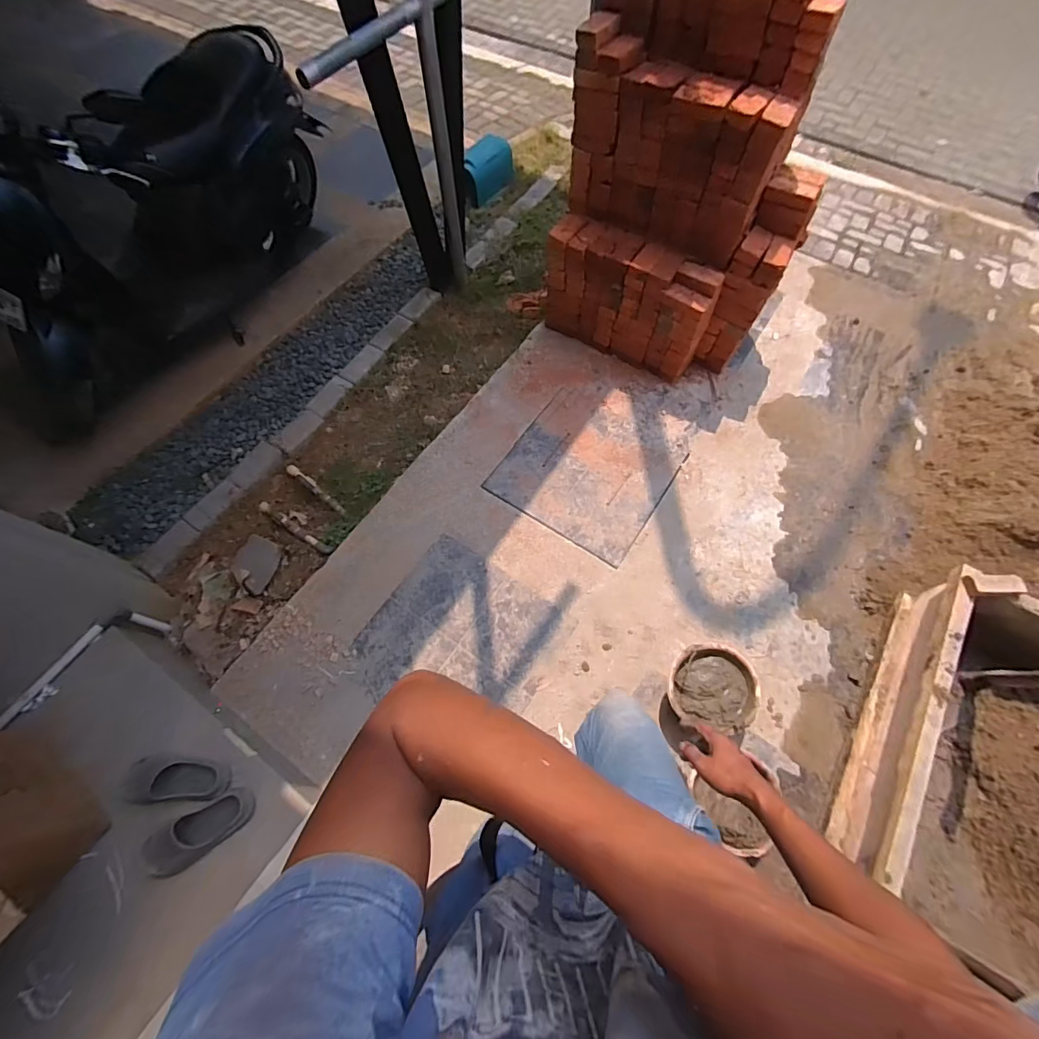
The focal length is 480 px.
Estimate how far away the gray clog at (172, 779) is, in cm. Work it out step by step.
Edge pixels: (126, 781), (231, 775)
True size ≈ 26.9 cm
Apparent size = √((231 - 126)² + (781 - 775)²) = 105 px
Depth = focal length × true size / apparent size = 480 × 26.9 / 105 = 123.0 cm
